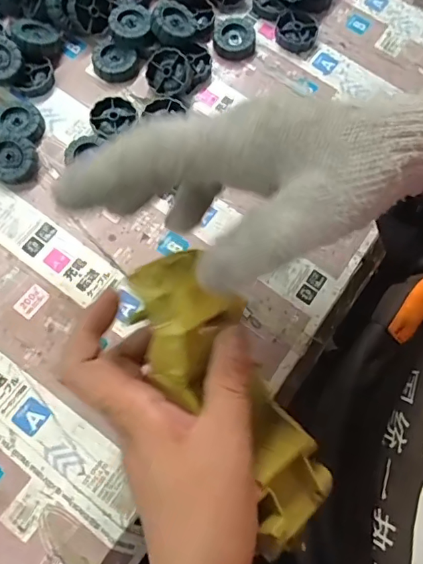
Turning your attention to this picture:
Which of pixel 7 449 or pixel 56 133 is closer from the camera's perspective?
pixel 7 449

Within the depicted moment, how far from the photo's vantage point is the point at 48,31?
41.6cm

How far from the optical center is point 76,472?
33.5 centimetres

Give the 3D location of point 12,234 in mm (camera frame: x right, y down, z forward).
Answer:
(-153, -38, 381)

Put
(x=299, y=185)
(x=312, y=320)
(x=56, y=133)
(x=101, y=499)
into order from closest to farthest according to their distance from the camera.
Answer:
(x=299, y=185), (x=101, y=499), (x=312, y=320), (x=56, y=133)

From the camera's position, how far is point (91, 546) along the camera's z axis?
327 millimetres

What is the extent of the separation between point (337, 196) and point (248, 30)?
294 mm

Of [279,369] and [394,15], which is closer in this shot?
[279,369]

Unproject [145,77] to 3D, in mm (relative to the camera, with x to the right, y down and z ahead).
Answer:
(-57, -178, 410)

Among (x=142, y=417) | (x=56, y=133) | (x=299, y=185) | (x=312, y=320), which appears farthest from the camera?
(x=56, y=133)

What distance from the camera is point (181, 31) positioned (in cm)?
40.7

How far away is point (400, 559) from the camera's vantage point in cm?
28.1

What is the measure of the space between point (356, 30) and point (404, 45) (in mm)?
47

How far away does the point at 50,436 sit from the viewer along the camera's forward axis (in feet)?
1.12

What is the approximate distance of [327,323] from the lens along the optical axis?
0.37 meters

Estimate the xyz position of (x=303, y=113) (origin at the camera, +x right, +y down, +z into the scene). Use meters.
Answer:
(0.044, -0.080, 0.220)

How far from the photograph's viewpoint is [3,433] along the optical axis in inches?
13.39

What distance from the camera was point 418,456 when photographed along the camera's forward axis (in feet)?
0.95

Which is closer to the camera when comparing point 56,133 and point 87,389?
point 87,389

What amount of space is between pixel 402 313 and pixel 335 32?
0.27 meters

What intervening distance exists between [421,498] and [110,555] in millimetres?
199

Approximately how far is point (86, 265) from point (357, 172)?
232 millimetres

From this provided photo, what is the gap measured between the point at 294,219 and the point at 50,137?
0.28 m
